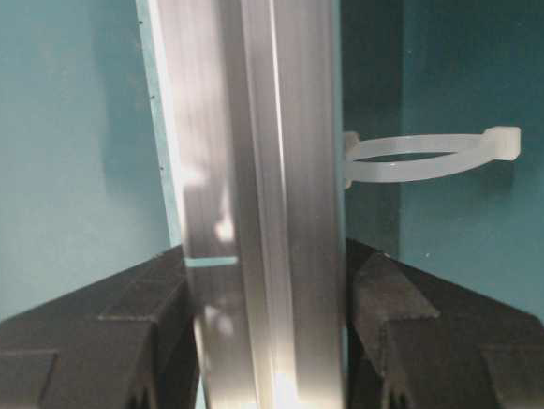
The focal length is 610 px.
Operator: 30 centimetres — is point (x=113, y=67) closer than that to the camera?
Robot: Yes.
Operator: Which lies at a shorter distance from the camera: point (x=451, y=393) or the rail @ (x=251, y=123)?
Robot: Point (x=451, y=393).
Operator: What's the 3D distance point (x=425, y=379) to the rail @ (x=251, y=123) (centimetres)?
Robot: 5.3 centimetres.
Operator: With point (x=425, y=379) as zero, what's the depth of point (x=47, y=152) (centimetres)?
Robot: 8.8 centimetres.
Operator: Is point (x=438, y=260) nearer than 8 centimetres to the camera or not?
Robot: No.
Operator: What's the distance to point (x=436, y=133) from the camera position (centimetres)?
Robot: 16.6 centimetres.
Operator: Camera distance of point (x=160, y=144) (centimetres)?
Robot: 16.7 centimetres.
